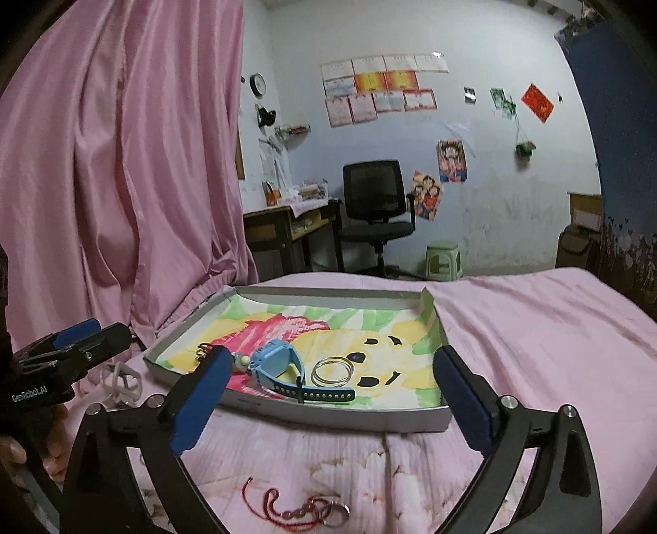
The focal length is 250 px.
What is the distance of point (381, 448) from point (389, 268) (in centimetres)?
192.6

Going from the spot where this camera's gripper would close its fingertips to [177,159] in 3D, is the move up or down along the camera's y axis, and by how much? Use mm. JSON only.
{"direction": "up", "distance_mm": 458}

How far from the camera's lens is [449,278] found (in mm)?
1760

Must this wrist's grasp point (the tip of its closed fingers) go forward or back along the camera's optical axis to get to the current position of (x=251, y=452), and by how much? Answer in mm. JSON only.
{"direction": "forward", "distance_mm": 35}

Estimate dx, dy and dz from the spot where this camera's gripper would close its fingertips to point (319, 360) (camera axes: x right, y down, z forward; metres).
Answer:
(-0.014, 0.063, 0.162)

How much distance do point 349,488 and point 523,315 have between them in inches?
14.17

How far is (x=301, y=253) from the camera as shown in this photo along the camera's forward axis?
2236 millimetres

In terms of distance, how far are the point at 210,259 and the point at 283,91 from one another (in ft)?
6.246

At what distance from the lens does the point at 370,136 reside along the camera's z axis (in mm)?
1849

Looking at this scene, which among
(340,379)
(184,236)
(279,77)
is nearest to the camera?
(340,379)

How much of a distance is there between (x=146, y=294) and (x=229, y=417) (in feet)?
1.781

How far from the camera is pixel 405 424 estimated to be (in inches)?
6.90

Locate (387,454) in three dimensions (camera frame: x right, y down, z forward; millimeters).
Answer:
(46, 142, 162)

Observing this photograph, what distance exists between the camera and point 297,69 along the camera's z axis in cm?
174.1

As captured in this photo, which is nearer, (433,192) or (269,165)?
(269,165)

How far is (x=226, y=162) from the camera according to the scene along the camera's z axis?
3.018 feet

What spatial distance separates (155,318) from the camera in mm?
628

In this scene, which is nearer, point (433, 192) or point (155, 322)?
point (155, 322)

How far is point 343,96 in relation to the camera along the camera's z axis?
5.821 feet

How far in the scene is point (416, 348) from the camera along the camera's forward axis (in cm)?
29.4

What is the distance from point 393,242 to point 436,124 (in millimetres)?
1108

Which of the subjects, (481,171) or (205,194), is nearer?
(205,194)

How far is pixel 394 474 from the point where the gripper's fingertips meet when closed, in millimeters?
116

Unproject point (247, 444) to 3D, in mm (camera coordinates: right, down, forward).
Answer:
(-71, 143, 173)

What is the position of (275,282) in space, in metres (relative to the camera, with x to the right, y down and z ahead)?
(-0.141, 0.015, 0.639)

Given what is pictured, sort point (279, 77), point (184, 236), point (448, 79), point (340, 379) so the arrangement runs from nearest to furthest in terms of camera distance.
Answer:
point (340, 379)
point (184, 236)
point (448, 79)
point (279, 77)

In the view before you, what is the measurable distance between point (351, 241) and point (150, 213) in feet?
3.907
